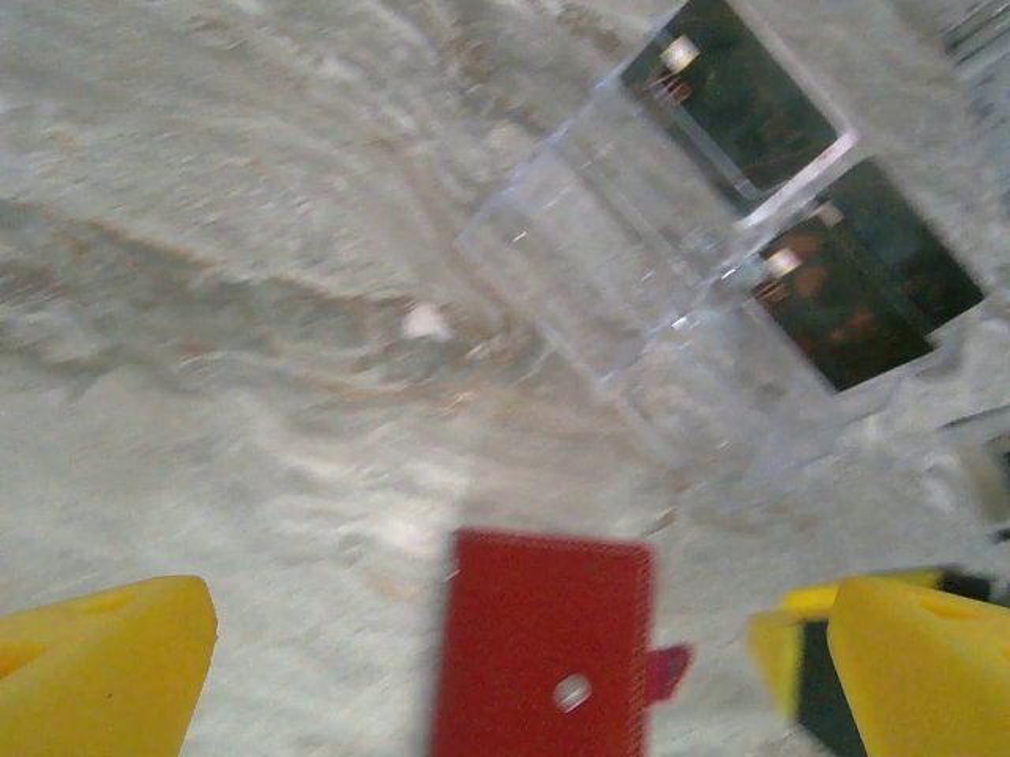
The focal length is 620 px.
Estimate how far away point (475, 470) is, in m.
0.269
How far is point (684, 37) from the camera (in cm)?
26.3
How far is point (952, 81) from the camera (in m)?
0.610
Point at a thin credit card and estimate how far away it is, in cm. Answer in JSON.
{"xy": [903, 251], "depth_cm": 27.1}
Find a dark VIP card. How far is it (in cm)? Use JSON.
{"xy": [706, 78], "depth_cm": 26.7}
